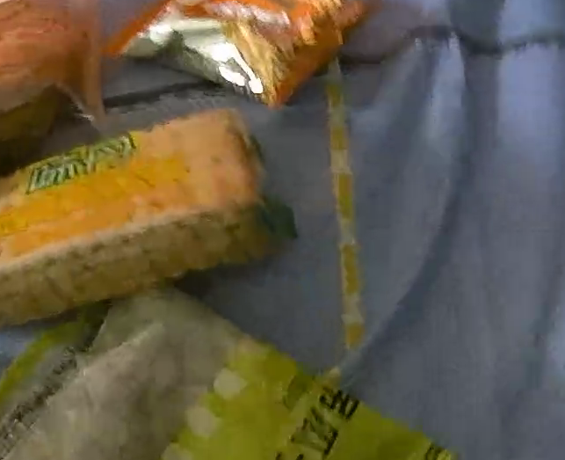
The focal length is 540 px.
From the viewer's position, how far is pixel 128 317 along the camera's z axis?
0.126 metres

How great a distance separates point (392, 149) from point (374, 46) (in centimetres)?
4.6

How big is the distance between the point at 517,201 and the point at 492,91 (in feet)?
0.145

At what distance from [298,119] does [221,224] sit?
0.056 meters

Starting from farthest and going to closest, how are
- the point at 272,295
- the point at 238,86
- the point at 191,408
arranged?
the point at 238,86, the point at 272,295, the point at 191,408

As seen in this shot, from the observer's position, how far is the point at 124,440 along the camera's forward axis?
0.109 metres

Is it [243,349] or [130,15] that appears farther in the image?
[130,15]

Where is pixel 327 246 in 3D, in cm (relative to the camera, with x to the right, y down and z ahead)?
(1.2, 0.4, 14.8)

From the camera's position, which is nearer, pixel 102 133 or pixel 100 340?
pixel 100 340

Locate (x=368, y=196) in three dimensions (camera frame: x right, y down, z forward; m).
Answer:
(0.025, -0.010, 0.155)

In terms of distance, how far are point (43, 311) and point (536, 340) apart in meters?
0.131

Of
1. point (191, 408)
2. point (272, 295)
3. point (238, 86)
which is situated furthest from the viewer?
point (238, 86)

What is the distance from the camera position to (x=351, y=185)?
157 mm

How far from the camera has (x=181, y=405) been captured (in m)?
0.116

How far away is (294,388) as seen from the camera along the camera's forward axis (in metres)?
0.119

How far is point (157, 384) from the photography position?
11.7 cm

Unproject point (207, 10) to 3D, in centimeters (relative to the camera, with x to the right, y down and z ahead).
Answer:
(-2.5, -7.7, 17.7)

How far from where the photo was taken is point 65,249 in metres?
0.122

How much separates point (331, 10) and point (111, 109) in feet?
0.259

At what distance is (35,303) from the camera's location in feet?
0.408

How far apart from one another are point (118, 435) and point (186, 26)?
13.1cm

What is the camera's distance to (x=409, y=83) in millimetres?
174

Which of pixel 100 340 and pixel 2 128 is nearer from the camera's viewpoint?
pixel 100 340
